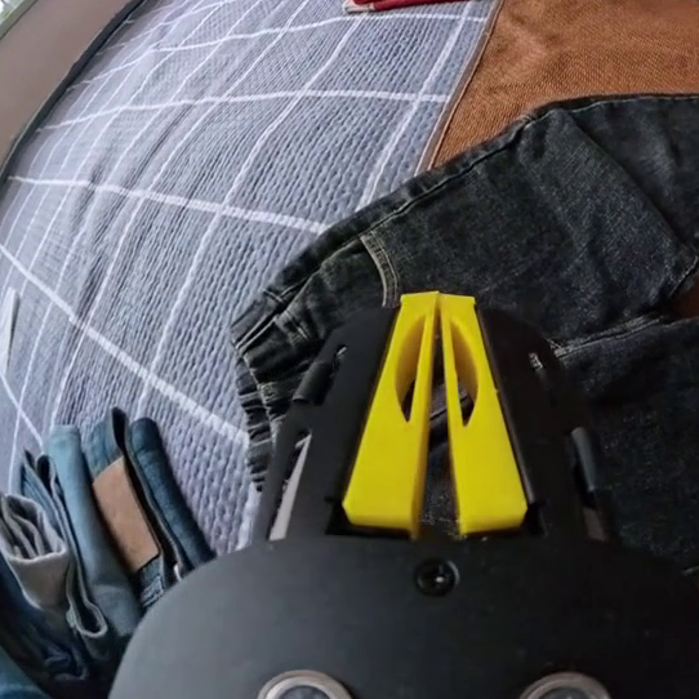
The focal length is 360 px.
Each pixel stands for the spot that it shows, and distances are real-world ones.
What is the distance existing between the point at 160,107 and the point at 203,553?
3.261ft

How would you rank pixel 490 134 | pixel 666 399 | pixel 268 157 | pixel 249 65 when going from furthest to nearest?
pixel 249 65, pixel 268 157, pixel 490 134, pixel 666 399

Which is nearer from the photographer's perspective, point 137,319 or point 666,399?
point 666,399

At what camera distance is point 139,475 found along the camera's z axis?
0.431m

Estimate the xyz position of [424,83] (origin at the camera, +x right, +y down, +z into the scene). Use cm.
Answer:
(10.4, -43.6, 48.4)

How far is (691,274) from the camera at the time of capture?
0.226 metres

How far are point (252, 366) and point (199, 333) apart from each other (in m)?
0.168

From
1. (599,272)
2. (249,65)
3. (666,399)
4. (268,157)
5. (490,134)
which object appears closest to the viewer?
(666,399)

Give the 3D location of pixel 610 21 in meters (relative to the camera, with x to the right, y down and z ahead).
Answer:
(0.467, -0.631, 0.375)

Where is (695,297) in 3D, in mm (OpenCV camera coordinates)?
(373, -45, 270)

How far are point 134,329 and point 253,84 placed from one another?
558 mm

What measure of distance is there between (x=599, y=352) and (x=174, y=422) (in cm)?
50.7

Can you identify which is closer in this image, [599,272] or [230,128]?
[599,272]

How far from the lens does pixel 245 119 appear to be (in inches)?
23.94

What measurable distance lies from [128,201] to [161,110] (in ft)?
1.047

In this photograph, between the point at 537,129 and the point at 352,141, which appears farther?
the point at 352,141

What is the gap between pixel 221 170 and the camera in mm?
576

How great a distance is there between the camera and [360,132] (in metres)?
0.488

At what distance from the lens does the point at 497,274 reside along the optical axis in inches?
13.98

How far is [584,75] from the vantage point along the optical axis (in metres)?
0.380

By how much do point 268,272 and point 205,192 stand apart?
0.802ft

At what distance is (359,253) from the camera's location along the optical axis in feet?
1.333

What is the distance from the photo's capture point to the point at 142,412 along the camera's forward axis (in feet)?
1.642
